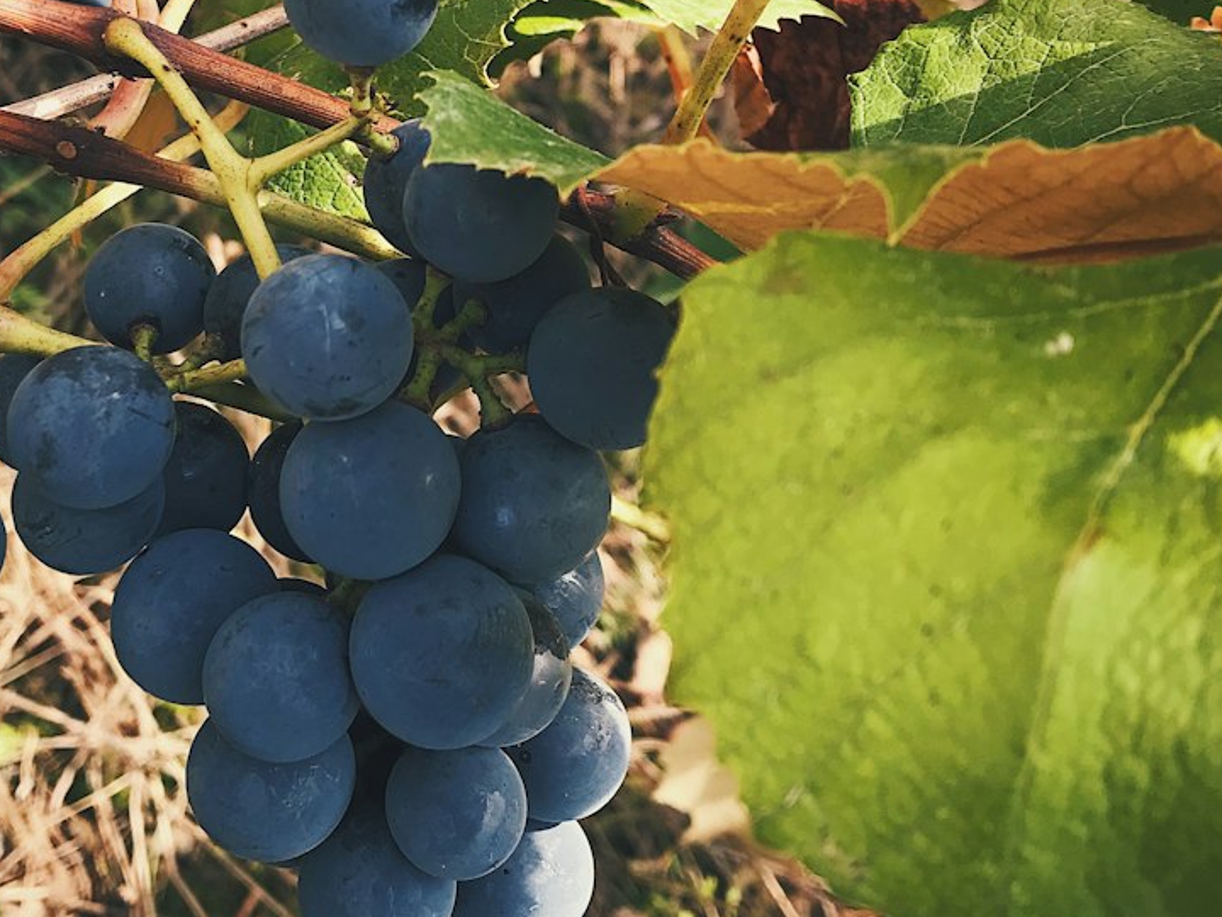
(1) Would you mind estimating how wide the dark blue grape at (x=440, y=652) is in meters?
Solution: Roughly 0.017 m.
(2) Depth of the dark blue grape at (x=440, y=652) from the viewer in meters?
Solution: About 0.203 m.
